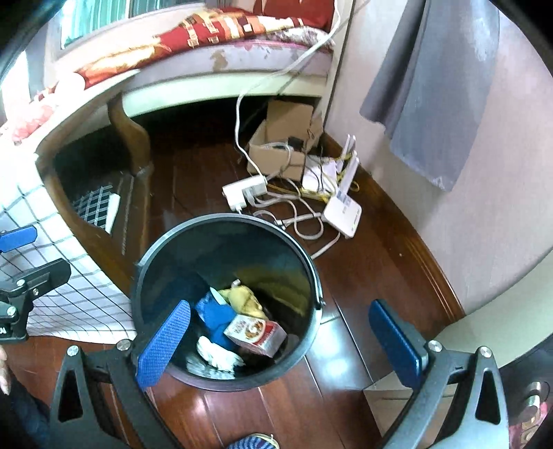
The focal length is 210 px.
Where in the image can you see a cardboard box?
[283, 145]

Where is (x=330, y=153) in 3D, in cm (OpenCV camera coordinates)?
(22.6, -36.9, 85.5)

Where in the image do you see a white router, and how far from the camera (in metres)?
(342, 209), 0.631 metres

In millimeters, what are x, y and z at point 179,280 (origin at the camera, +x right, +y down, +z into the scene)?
(-172, 73, 338)

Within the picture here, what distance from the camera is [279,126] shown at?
2.695 ft

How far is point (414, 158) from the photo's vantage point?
0.332m

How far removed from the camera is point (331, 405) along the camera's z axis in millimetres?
345

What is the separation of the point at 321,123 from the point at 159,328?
2.485 ft

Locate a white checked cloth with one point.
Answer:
(86,299)

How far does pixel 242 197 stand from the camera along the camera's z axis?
2.002 feet

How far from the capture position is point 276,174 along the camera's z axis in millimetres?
719

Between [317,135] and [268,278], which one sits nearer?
[268,278]

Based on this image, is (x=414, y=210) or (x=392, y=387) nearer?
(x=392, y=387)

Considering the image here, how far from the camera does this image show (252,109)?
2.735 ft

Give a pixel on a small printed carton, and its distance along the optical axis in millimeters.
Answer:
[256, 333], 329 millimeters

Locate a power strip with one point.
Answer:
(244,192)

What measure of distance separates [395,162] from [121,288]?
0.783 metres

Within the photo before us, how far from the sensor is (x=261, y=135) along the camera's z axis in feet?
2.689

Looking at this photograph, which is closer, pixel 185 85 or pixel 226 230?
pixel 226 230

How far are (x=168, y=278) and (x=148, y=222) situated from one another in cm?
27.5

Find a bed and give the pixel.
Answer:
(194, 52)

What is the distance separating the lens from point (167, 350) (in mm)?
79

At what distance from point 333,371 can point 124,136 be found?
2.798 feet
